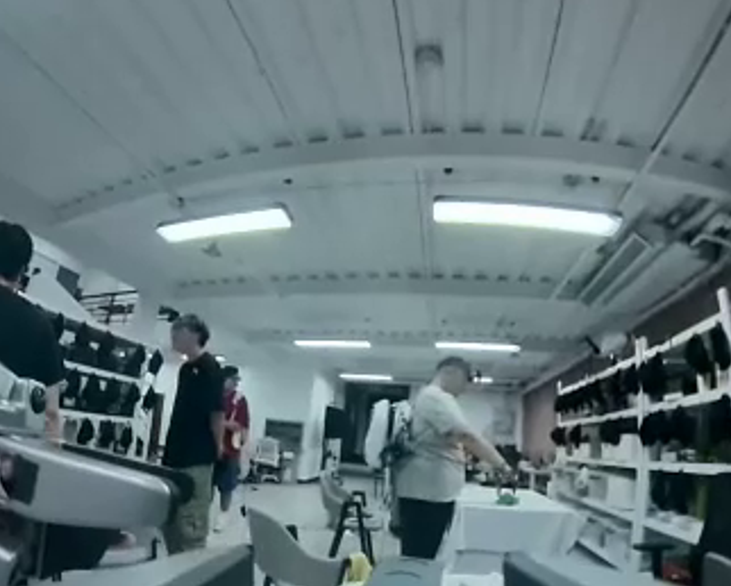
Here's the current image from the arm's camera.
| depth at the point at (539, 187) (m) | 2.36 |
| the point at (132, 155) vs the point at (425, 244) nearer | point at (132, 155) |
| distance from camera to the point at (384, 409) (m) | 1.98 |
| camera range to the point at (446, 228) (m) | 3.03 |
